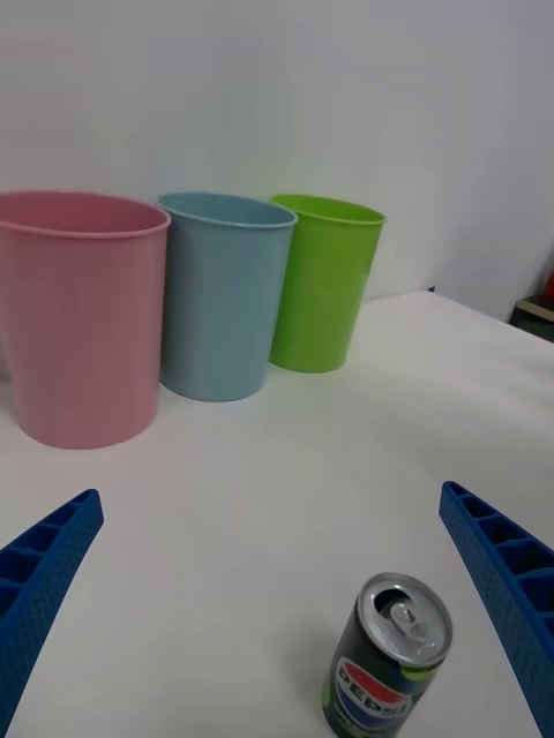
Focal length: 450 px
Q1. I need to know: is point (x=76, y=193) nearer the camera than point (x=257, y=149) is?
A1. Yep.

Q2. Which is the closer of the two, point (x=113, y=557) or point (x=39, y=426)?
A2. Point (x=113, y=557).

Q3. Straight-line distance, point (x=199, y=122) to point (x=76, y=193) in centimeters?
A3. 17.5 cm.

